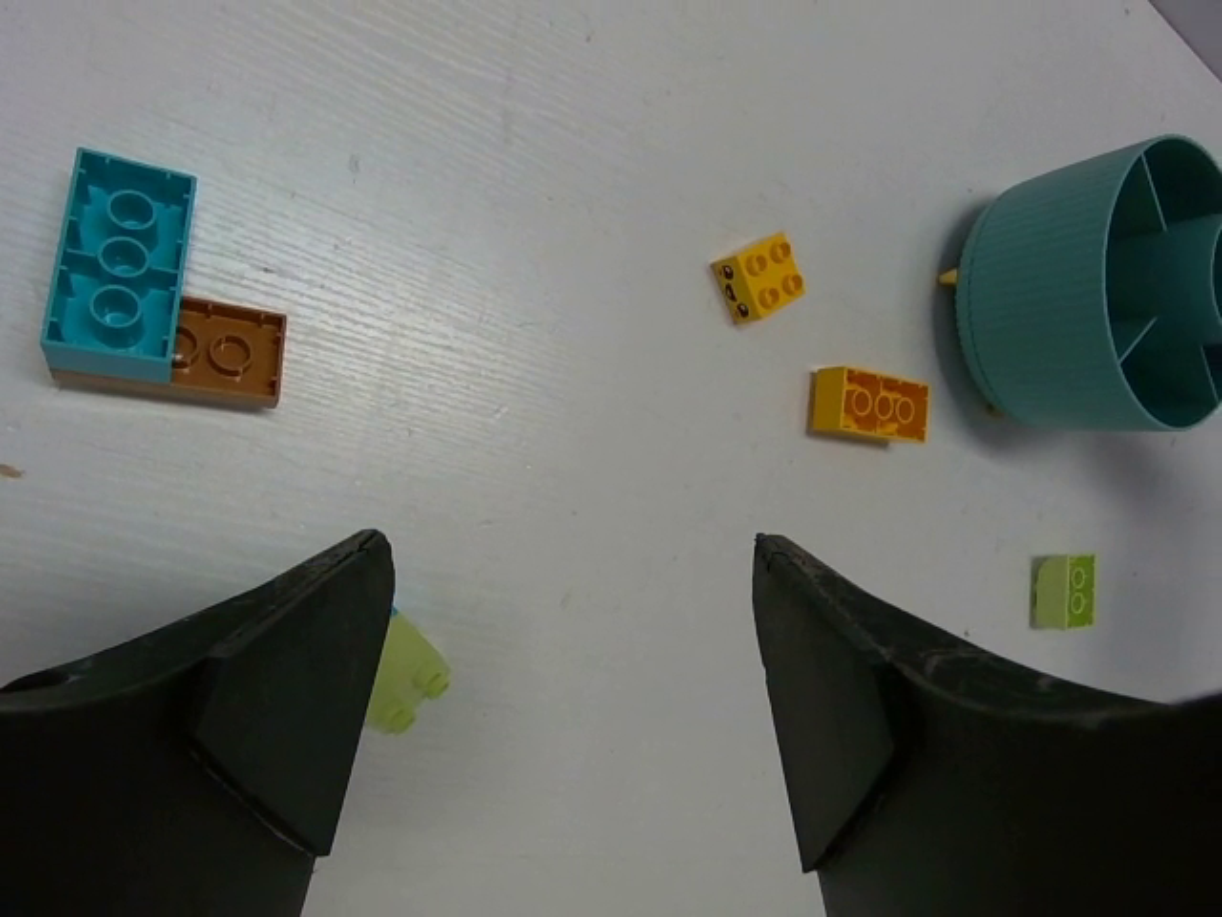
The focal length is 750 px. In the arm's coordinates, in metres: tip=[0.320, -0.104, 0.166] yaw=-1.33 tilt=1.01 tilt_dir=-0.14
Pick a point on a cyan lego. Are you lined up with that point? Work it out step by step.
Cyan lego: at (117, 285)
Spot straight below the gripper: (375, 517)
Gap right in the image ≈ -0.083 m
Gap up in the image ≈ 0.070 m
Image right, in the arm's axes = (cos(yaw), sin(yaw)) = (cos(-1.33), sin(-1.33)) = (0.238, -0.971)
Image up, in the arm's axes = (-sin(yaw), cos(yaw)) = (0.971, 0.238)
Move = gap right × image right + gap up × image up = -0.083 × (0.238, -0.971) + 0.070 × (0.971, 0.238) = (0.048, 0.097) m
Target = tip + move = (0.320, -0.104) + (0.048, 0.097) = (0.368, -0.007) m
Length of the move = √(0.048² + 0.097²) = 0.108 m
Lined up (within 0.02 m)? 0.108 ≥ 0.02, so no
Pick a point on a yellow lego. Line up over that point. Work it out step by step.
Yellow lego: at (760, 281)
Spot straight below the gripper: (375, 517)
Gap right in the image ≈ 0.166 m
Gap up in the image ≈ 0.104 m
Image right, in the arm's axes = (cos(yaw), sin(yaw)) = (cos(-1.33), sin(-1.33)) = (0.238, -0.971)
Image up, in the arm's axes = (-sin(yaw), cos(yaw)) = (0.971, 0.238)
Move = gap right × image right + gap up × image up = 0.166 × (0.238, -0.971) + 0.104 × (0.971, 0.238) = (0.140, -0.136) m
Target = tip + move = (0.320, -0.104) + (0.140, -0.136) = (0.460, -0.240) m
Length of the move = √(0.140² + (-0.136)²) = 0.195 m
Lined up already (within 0.02 m)? 0.195 ≥ 0.02, so no
